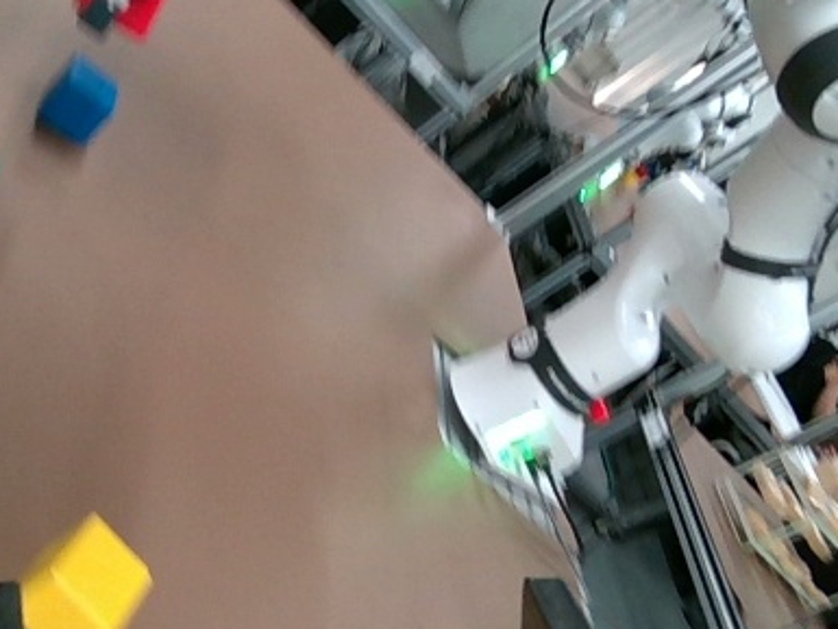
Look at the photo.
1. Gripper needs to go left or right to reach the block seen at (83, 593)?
left
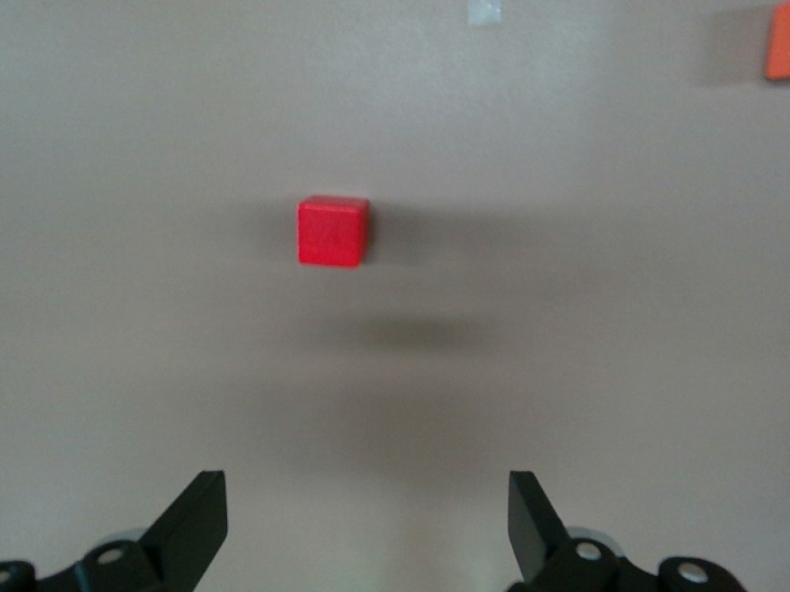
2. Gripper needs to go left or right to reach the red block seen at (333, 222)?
left
